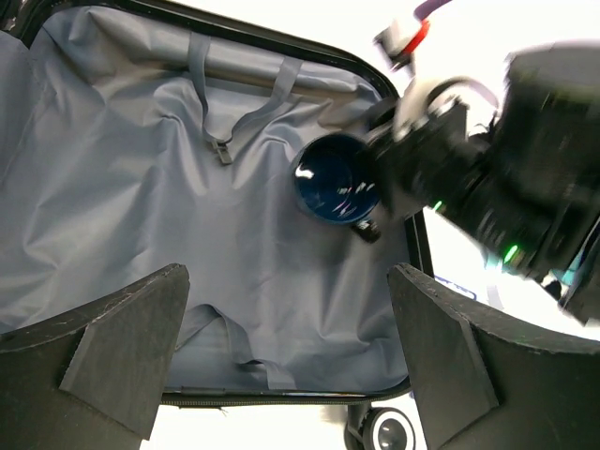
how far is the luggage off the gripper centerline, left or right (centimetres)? left 17.3cm
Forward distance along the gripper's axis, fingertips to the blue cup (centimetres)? 18.8cm
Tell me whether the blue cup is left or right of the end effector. right
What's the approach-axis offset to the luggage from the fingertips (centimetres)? 30.9cm
